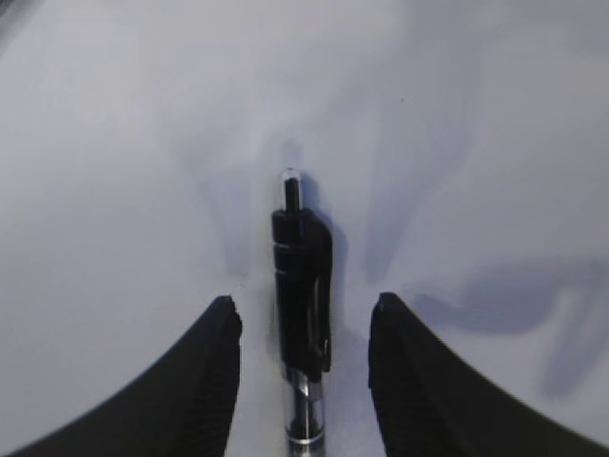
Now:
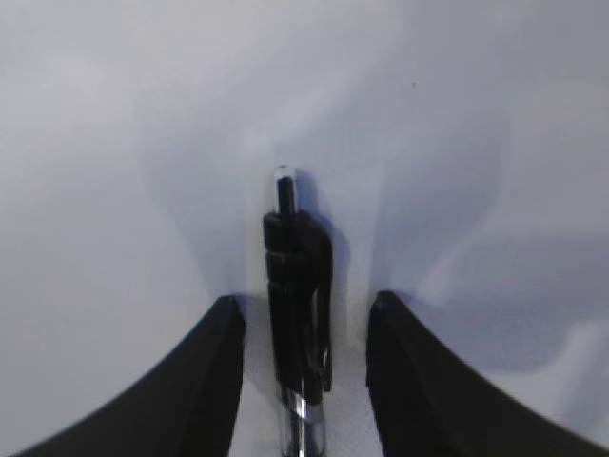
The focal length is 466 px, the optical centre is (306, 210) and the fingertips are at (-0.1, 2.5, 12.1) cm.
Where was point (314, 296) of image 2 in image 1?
[316, 284]
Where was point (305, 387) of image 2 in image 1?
[307, 366]
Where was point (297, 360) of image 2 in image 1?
[300, 342]
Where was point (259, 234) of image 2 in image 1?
[266, 228]
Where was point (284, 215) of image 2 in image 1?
[291, 212]
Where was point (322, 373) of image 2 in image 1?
[322, 355]
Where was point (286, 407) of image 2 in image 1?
[291, 384]
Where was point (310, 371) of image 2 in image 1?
[312, 352]
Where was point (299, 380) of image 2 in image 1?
[302, 360]
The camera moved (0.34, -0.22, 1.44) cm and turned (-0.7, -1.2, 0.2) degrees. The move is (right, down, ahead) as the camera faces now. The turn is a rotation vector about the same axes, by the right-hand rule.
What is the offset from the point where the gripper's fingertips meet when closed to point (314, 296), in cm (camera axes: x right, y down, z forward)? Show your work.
In image 1: (316, 284)
Lens distortion: small
With the camera's turn undone = (316, 284) rotated by (0.7, 1.2, -0.2) degrees = (326, 278)
Parallax in y = 278 − 296 = -18 px
Pixels from centre = 278 − 210 = 68 px
Depth = (focal length × move down − pixels from centre × move ahead) ÷ parallax = (466 × (-0.22) − 68 × 1.44) ÷ (-18) = (-102.52 − 97.92) ÷ (-18) = -200.44 ÷ (-18) = 11.1 cm
Right of the camera = (x − centre x) × depth ÷ focal length = (314 − 306) × 11.1 ÷ 466 = 0.2 cm
Down from the camera = (y − centre y) × depth ÷ focal length = (296 − 210) × 11.1 ÷ 466 = 2.0 cm
From the fingertips = (right, down, depth) − fingertips = (0.2, 2.0, 11.1) − (-0.1, 2.5, 12.1) = (0.3, -0.5, -1.0) cm
Between the fingers? yes
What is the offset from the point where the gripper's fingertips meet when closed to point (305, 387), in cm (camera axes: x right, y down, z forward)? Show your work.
In image 1: (307, 366)
Lens distortion: small
With the camera's turn undone = (307, 366) rotated by (0.7, 1.2, -0.2) degrees = (317, 360)
Parallax in y = 360 − 387 = -27 px
Pixels from centre = 360 − 210 = 150 px
Depth = (focal length × move down − pixels from centre × move ahead) ÷ parallax = (466 × (-0.22) − 150 × 1.44) ÷ (-27) = (-102.52 − 216) ÷ (-27) = -318.52 ÷ (-27) = 11.8 cm
Right of the camera = (x − centre x) × depth ÷ focal length = (305 − 306) × 11.8 ÷ 466 = 0.0 cm
Down from the camera = (y − centre y) × depth ÷ focal length = (387 − 210) × 11.8 ÷ 466 = 4.5 cm
From the fingertips = (right, down, depth) − fingertips = (0.0, 4.5, 11.8) − (-0.1, 2.5, 12.1) = (0.1, 2.0, -0.3) cm
Between the fingers? maybe
